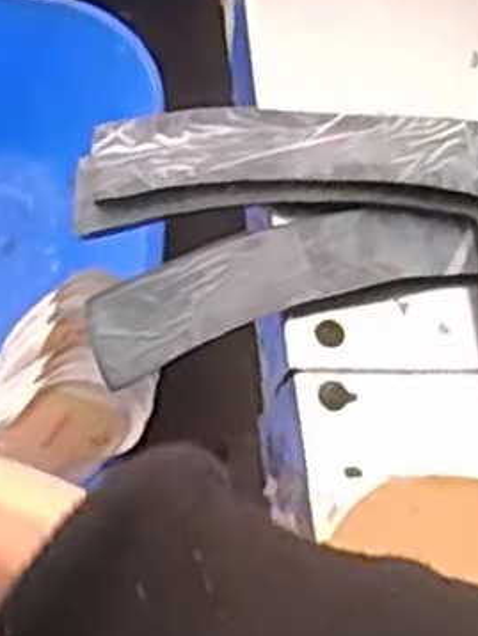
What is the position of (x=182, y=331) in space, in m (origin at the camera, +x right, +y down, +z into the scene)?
(-0.019, 0.004, 0.420)

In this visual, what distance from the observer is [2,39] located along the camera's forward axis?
1.189 meters

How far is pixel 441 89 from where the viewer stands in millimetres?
472

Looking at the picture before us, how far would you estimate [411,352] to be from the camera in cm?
42.1

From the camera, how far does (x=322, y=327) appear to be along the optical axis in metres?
0.419

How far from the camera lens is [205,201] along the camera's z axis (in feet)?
1.439

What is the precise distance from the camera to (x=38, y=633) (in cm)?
19.1

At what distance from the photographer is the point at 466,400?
1.370 ft

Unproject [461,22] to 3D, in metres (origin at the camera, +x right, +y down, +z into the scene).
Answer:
(0.089, -0.118, 0.489)

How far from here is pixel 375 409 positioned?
0.407 meters

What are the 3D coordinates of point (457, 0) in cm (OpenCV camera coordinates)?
(8.8, -12.8, 49.4)

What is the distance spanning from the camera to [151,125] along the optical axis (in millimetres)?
445
